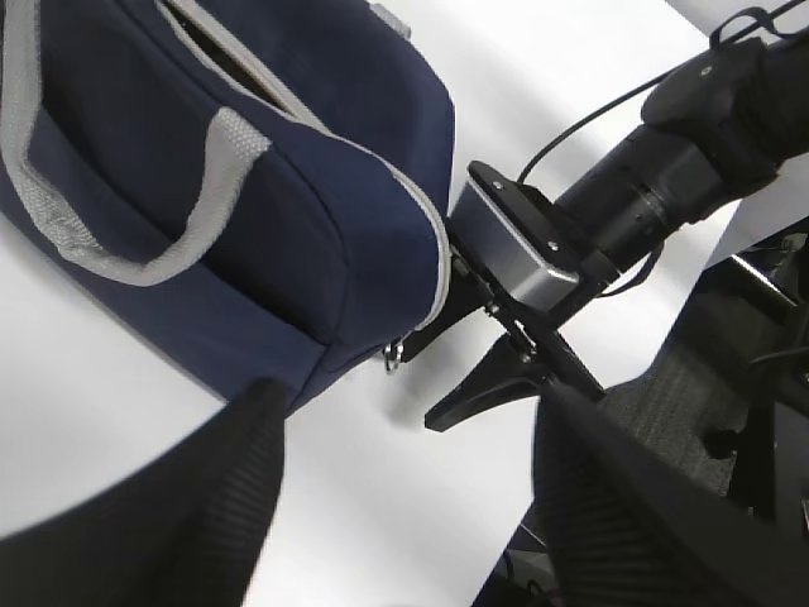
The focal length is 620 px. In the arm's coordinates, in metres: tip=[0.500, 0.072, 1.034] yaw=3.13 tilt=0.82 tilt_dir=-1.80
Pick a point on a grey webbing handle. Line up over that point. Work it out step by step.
Grey webbing handle: at (23, 76)
Going straight down, the gripper lands at: (302, 527)
Error right in the image ≈ -0.117 m
Error up in the image ≈ 0.127 m
Image right, in the arm's axes = (cos(yaw), sin(yaw)) = (cos(3.13), sin(3.13)) = (-1.000, 0.012)
Image up, in the arm's axes = (-sin(yaw), cos(yaw)) = (-0.012, -1.000)
Move = error right × image right + error up × image up = -0.117 × (-1.000, 0.012) + 0.127 × (-0.012, -1.000) = (0.115, -0.128) m
New position = tip + move = (0.500, 0.072) + (0.115, -0.128) = (0.615, -0.056) m
Length of the move = √(0.115² + (-0.128)²) = 0.172 m
Lined up before moving (within 0.02 m)? 0.172 ≥ 0.02, so no
